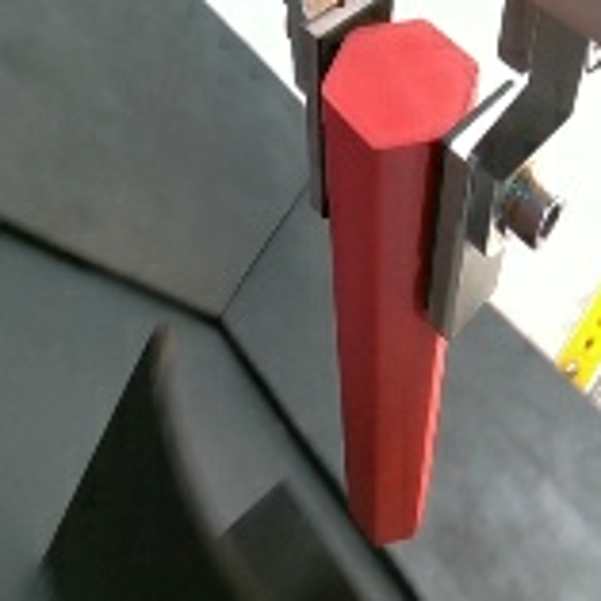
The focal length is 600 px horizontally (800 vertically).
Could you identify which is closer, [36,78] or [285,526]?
[285,526]

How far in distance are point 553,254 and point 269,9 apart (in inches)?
21.13

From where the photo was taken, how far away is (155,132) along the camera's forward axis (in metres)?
0.471

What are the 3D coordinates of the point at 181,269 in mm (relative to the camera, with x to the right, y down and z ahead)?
(-91, -17, 479)

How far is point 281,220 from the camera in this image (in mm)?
583

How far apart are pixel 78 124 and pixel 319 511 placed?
0.250m

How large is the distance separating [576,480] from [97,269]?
351 millimetres

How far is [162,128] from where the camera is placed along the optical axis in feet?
1.572

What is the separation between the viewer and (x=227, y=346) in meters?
0.495

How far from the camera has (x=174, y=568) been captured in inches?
6.80

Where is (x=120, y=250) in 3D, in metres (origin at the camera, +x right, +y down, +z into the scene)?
(-0.124, -0.025, 0.435)

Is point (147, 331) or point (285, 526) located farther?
point (147, 331)

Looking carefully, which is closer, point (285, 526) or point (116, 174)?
point (285, 526)

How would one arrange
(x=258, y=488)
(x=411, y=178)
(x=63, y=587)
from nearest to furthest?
(x=411, y=178) → (x=63, y=587) → (x=258, y=488)

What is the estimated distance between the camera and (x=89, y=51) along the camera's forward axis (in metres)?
0.435

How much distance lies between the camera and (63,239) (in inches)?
15.84

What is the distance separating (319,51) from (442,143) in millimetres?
33

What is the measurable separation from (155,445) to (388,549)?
0.753 feet

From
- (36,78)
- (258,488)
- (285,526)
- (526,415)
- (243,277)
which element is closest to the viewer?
(285,526)

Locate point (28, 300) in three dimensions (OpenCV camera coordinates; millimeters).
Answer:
(-146, 1, 340)

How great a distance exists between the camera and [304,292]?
523 mm

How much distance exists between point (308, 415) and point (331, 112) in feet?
1.093

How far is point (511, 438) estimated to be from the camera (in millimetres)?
423
